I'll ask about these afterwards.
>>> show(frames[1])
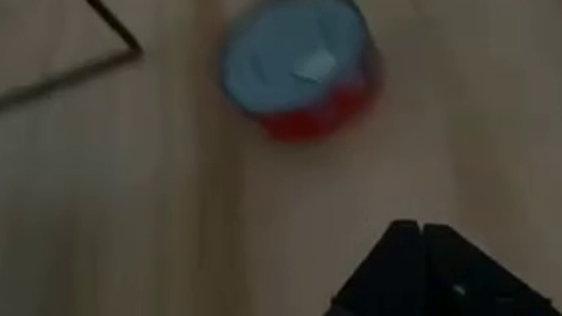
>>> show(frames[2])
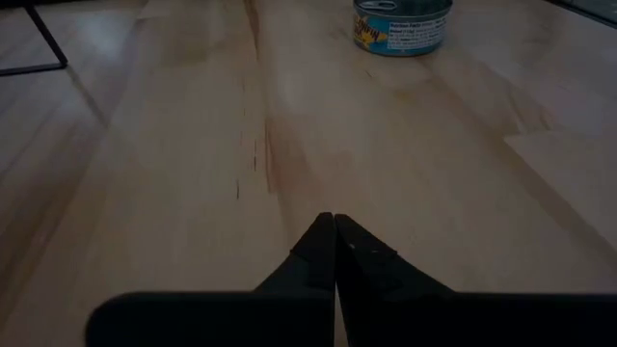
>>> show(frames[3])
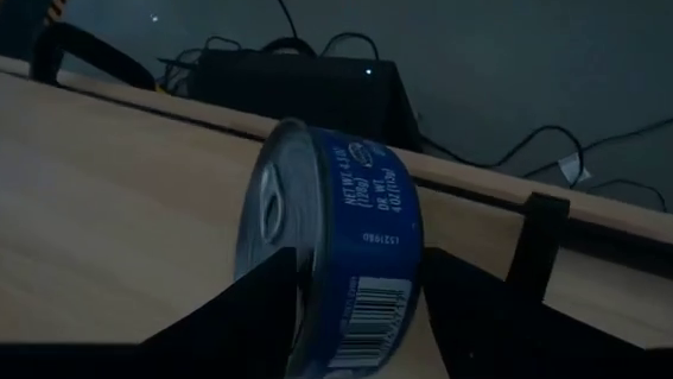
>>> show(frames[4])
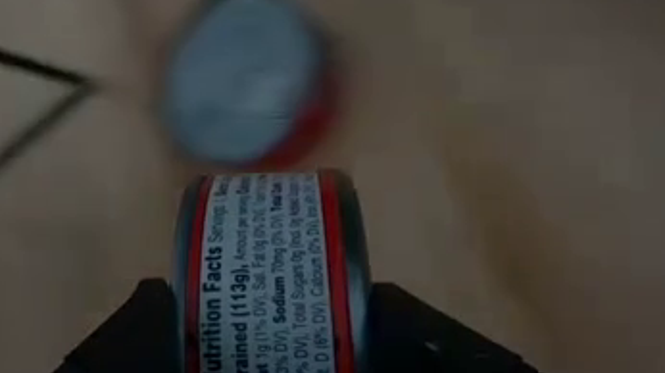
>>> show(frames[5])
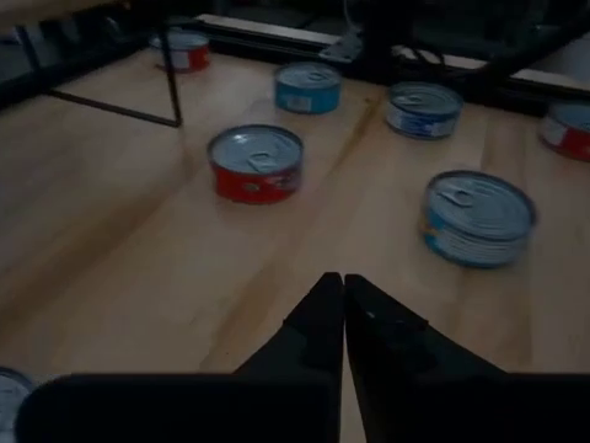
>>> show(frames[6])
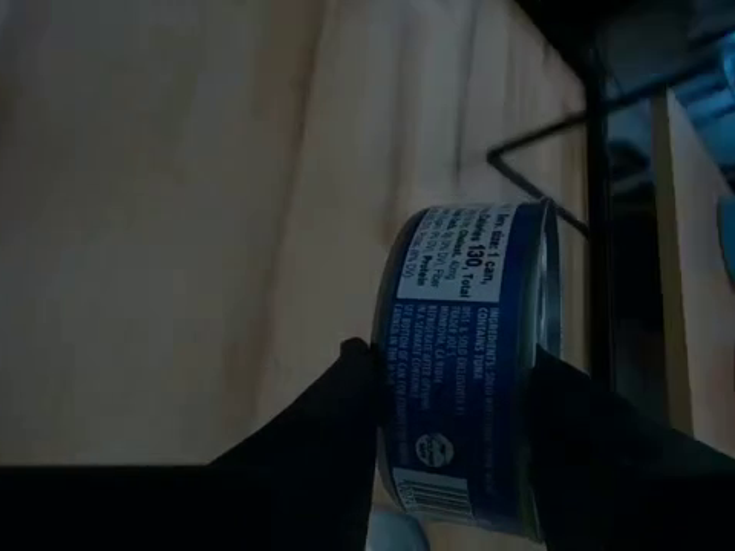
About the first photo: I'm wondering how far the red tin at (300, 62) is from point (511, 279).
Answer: 266 millimeters
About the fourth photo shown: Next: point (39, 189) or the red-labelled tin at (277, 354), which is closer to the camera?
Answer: the red-labelled tin at (277, 354)
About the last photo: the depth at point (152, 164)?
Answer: 232 millimeters
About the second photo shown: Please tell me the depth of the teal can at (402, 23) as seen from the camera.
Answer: 251 millimeters
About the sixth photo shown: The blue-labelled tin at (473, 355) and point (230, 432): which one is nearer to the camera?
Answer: the blue-labelled tin at (473, 355)
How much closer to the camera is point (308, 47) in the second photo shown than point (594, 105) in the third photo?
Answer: 388 millimeters
